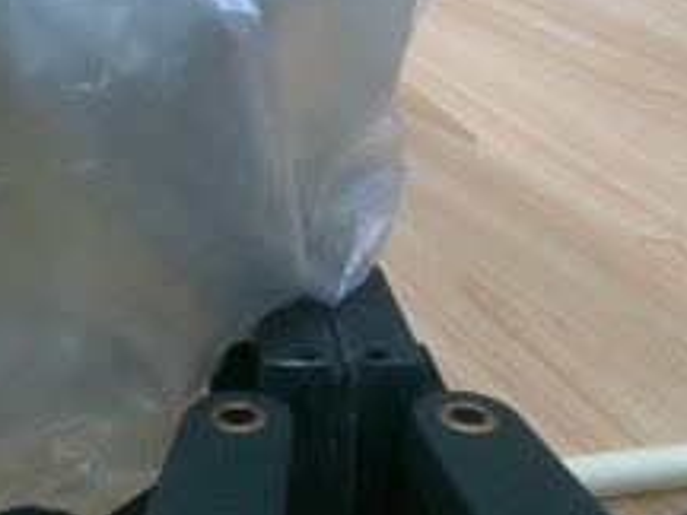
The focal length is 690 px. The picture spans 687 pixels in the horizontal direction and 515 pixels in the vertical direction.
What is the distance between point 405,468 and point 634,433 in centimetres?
14.1

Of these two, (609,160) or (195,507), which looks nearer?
(195,507)

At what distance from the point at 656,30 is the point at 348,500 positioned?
28.3 cm

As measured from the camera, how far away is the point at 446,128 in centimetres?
25.7

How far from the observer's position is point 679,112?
0.27m

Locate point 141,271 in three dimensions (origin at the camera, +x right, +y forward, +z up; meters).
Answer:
(-0.027, 0.088, -0.002)

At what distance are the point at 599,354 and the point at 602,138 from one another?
0.09 m

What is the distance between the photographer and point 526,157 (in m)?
0.25

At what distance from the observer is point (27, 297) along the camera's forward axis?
0.285ft

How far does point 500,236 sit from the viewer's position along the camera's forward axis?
0.754 feet

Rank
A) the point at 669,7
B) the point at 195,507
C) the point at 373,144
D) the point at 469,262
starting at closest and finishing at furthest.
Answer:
the point at 195,507
the point at 373,144
the point at 469,262
the point at 669,7

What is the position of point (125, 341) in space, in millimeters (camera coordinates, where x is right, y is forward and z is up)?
(-30, 92, -12)

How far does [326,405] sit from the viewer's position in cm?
8.1

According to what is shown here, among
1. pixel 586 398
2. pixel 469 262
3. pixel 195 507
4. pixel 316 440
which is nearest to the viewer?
pixel 195 507

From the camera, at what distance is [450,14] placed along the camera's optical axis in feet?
0.98

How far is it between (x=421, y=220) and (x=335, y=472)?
0.15m

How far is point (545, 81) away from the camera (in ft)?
0.91

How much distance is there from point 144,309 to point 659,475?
0.461 ft

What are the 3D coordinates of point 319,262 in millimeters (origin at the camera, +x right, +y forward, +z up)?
(-4, 100, -1)

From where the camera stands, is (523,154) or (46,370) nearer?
(46,370)

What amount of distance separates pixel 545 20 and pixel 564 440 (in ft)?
0.61

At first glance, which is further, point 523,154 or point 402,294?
point 523,154

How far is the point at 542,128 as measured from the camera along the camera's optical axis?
26.2cm
